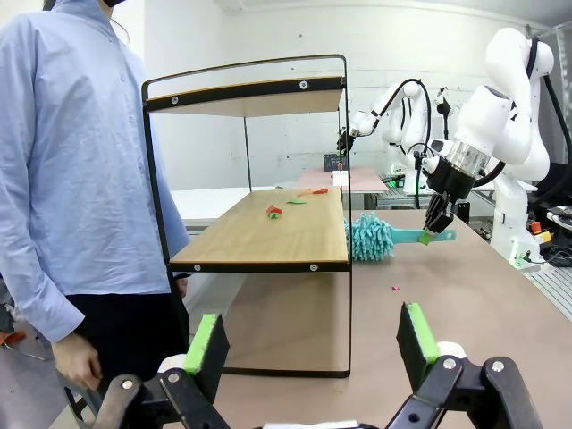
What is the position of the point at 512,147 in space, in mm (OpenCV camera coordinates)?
(438, -166, 526)

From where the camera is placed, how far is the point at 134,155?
479 mm

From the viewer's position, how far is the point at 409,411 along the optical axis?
7.4cm

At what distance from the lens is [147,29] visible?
1612 millimetres

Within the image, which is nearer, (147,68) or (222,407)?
(222,407)

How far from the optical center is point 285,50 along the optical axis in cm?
318.6

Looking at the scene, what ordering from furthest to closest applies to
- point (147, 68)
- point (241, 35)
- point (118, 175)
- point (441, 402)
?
point (241, 35), point (147, 68), point (118, 175), point (441, 402)

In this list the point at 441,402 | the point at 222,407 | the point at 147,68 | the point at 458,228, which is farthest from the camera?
the point at 147,68

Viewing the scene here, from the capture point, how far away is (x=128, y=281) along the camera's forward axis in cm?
47.3

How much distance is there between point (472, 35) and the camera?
2.885 metres

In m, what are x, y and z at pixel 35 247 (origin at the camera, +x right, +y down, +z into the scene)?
(-0.379, 0.023, 0.369)

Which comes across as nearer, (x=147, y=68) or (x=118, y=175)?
(x=118, y=175)

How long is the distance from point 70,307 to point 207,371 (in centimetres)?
40.2

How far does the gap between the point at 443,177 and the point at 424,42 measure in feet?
11.176

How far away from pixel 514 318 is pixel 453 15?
3.903 m

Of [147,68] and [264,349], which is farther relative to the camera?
[147,68]

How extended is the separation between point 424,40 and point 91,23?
3.653m

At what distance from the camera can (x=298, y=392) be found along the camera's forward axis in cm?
34.9

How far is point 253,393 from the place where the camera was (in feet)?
1.154

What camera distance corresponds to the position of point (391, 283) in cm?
59.4

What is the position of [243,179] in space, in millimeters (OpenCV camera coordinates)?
(-564, -596, 3630)

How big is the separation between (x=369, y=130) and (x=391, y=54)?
6.147 ft

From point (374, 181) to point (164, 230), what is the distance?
2009 millimetres
